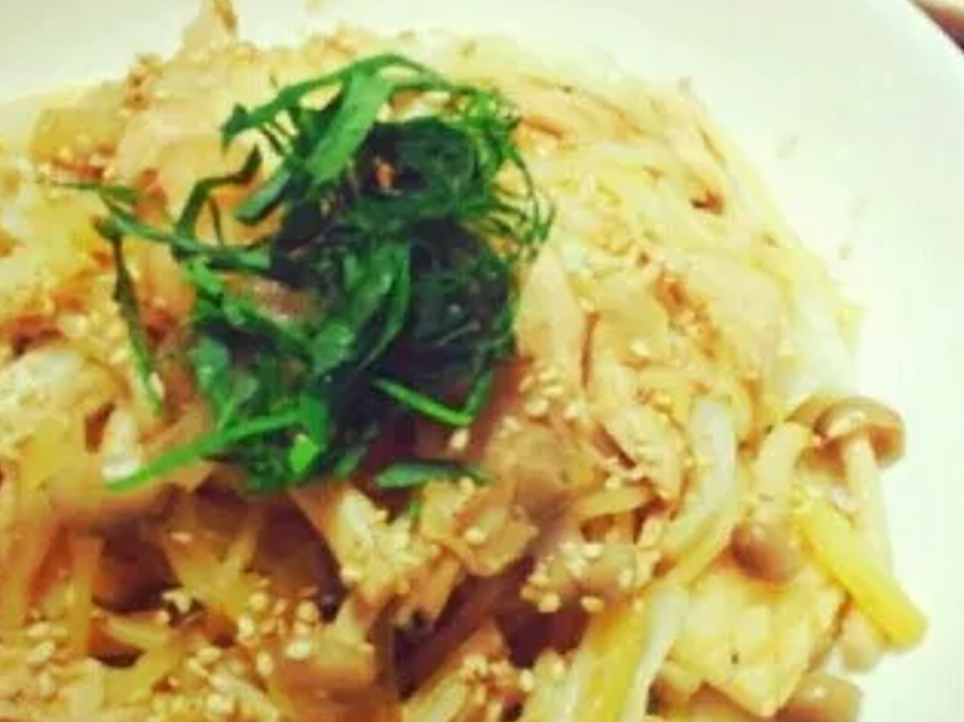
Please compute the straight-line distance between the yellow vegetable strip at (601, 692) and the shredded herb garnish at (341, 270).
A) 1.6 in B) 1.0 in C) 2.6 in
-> C) 2.6 in
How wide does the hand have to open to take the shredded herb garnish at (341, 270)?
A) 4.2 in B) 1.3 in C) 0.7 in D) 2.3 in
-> D) 2.3 in
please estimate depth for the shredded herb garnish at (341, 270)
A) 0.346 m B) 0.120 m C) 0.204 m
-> A) 0.346 m
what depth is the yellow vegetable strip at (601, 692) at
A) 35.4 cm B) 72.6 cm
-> A) 35.4 cm
